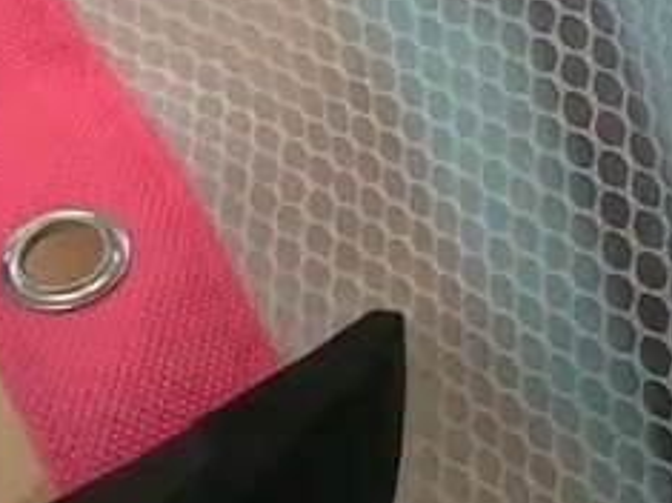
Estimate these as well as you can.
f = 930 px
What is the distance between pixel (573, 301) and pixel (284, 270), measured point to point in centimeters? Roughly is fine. 4 centimetres
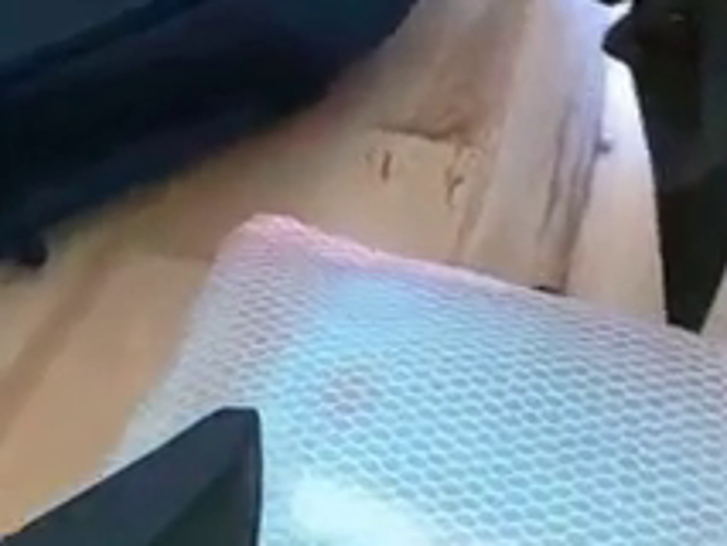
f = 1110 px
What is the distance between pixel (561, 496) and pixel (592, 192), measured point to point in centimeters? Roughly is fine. 15 centimetres
